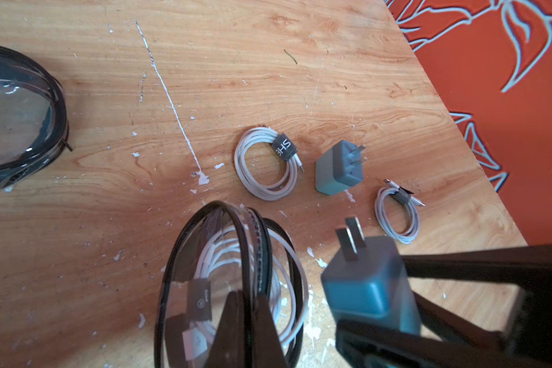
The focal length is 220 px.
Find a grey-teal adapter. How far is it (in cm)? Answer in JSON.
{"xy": [338, 165], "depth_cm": 22.6}
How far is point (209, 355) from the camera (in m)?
0.064
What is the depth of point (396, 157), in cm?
33.3
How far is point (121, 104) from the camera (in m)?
0.196
